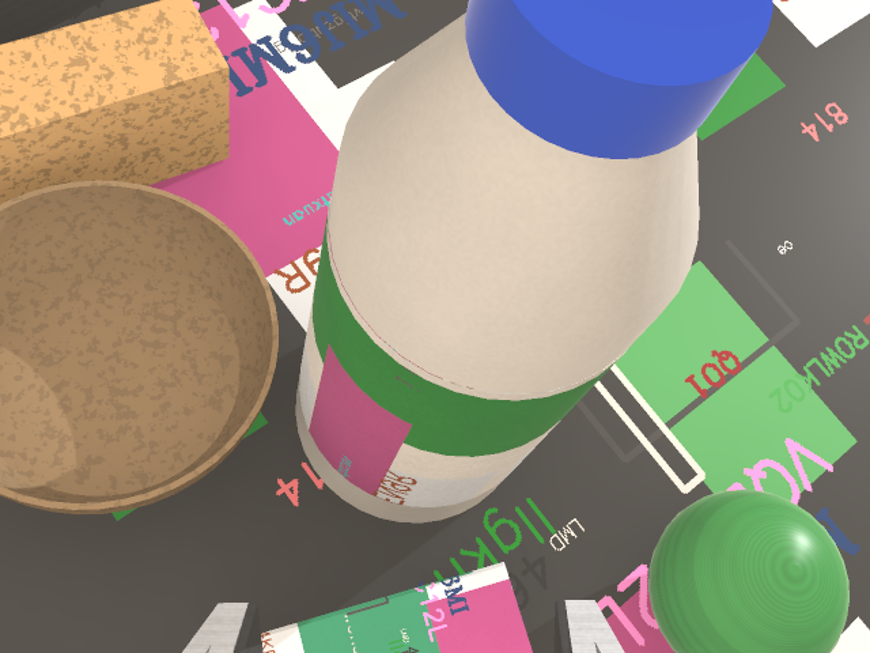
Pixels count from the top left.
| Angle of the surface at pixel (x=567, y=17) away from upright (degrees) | 90 |
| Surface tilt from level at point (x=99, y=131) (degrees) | 90 |
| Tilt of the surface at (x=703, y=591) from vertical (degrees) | 40 |
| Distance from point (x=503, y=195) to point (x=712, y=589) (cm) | 10.9 |
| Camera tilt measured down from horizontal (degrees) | 64 |
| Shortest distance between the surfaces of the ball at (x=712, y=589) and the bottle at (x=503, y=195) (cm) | 3.3 |
